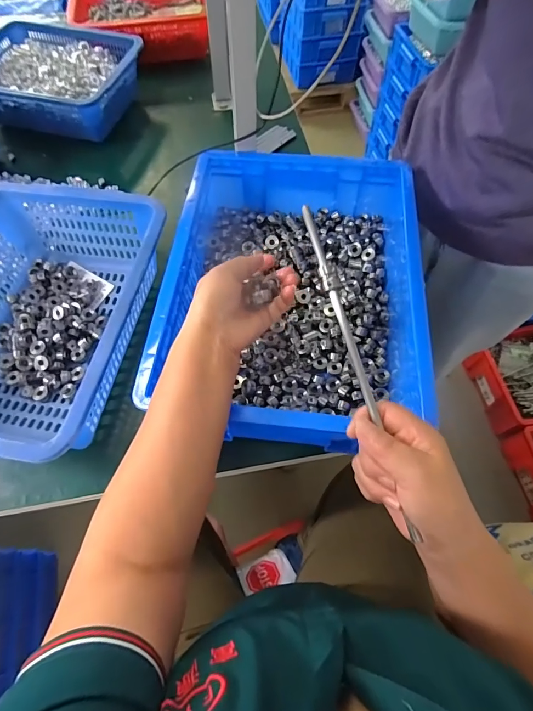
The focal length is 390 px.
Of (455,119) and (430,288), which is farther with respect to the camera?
(430,288)

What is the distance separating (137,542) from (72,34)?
0.965 m

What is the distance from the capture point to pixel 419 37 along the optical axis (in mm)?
1458

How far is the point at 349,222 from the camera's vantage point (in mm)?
618

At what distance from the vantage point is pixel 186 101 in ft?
2.708

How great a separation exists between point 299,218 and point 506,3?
318 millimetres

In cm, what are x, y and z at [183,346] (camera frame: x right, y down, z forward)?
(-7.5, -0.8, 34.8)

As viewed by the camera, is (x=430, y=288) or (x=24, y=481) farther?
(x=430, y=288)

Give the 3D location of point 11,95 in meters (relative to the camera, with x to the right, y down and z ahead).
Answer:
(-0.459, -0.465, 0.687)

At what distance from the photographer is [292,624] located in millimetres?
265

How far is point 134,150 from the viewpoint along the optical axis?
77.0cm

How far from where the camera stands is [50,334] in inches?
20.19

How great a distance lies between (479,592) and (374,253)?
0.434 m

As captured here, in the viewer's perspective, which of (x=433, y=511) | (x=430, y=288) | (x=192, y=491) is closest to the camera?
(x=433, y=511)

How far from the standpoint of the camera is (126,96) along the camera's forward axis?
81.8 centimetres

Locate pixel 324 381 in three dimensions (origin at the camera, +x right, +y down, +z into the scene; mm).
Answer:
(74, 34, 493)

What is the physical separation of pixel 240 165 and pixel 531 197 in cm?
39.0

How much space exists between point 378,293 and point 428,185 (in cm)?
19.3

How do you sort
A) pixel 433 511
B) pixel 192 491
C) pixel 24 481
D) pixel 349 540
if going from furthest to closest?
1. pixel 349 540
2. pixel 24 481
3. pixel 192 491
4. pixel 433 511

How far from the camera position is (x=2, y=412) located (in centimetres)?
49.2

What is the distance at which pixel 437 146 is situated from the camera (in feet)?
1.785

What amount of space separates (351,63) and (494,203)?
1.917 meters

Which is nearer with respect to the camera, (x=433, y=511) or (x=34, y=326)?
(x=433, y=511)
